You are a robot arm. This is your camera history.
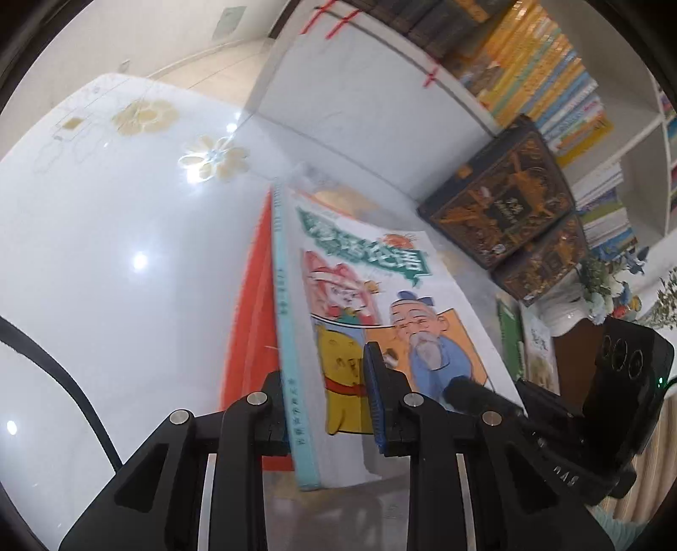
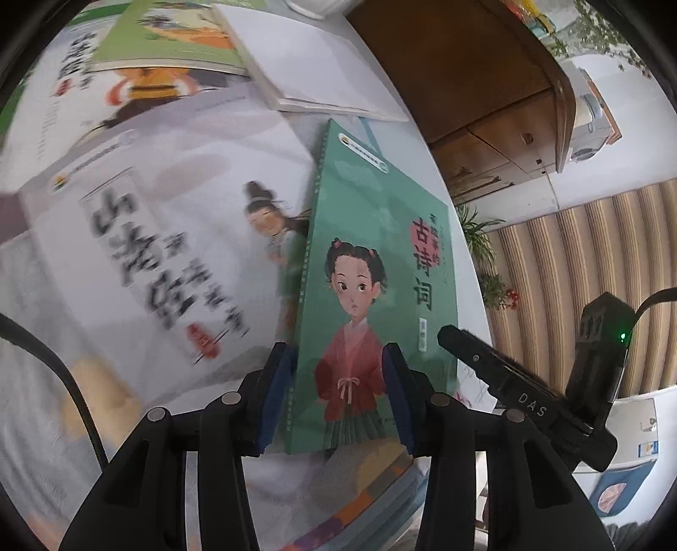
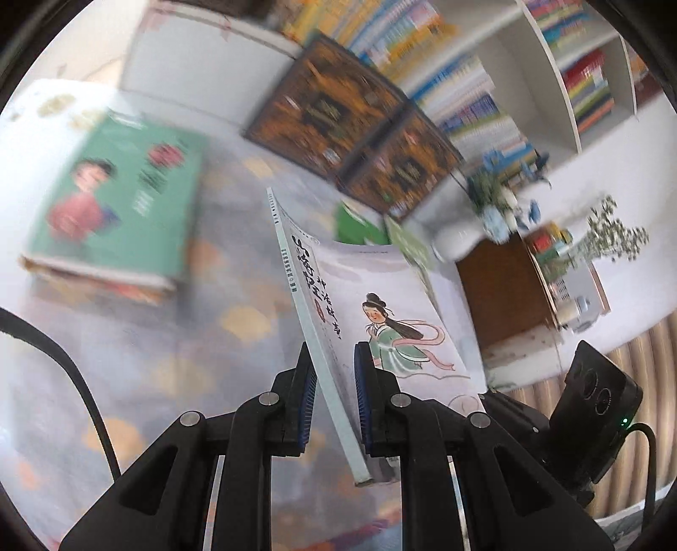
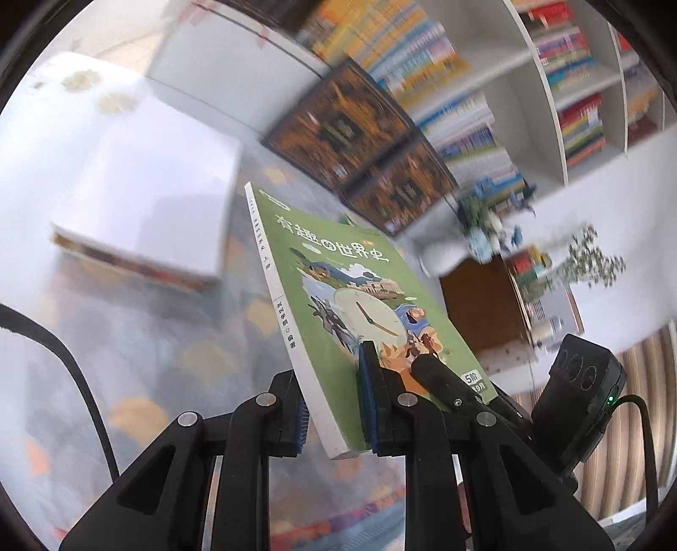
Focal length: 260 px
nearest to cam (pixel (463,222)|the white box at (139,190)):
The white box at (139,190)
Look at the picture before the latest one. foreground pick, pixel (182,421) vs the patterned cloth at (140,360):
Pixel (182,421)
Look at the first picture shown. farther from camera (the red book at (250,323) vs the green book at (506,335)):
The green book
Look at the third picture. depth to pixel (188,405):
19 centimeters
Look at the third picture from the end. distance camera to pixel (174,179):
11 centimeters
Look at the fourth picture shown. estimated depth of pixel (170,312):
22 centimeters
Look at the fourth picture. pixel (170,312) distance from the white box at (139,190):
12 centimeters
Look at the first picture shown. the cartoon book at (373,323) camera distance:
15 centimeters
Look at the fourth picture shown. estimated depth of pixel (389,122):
42 centimeters
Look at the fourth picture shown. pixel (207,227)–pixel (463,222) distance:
68 centimeters
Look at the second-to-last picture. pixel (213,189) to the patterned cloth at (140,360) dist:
24 centimeters
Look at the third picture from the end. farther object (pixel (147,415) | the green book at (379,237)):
The green book at (379,237)
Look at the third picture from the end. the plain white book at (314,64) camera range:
21 centimeters
